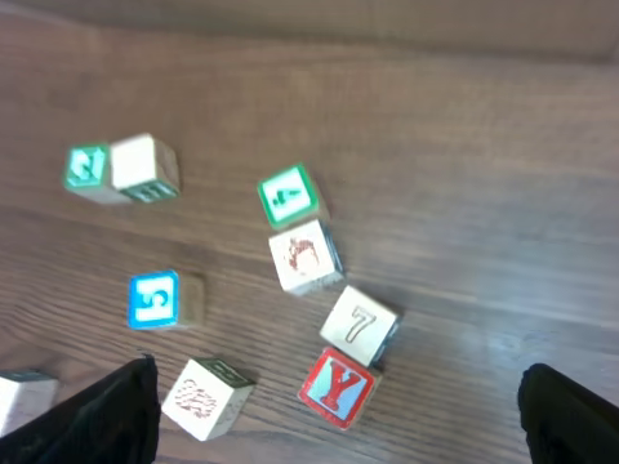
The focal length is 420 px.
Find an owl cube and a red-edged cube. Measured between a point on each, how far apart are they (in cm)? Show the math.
Owl cube: pixel (165, 304), depth ≈ 23.5 cm
Red-edged cube: pixel (341, 384), depth ≈ 20.3 cm
Offset in the image plane ≈ 10.5 cm
Depth offset = 23.5 - 20.3 = 3.2 cm
Straight-line distance = sqrt(offset in the image plane^2 + depth offset^2) = sqrt(10.5^2 + 3.2^2) = 11.0 cm
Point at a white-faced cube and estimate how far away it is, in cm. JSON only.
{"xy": [212, 391], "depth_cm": 21.7}
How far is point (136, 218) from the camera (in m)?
0.29
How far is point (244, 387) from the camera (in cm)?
22.9
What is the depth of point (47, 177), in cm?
31.7
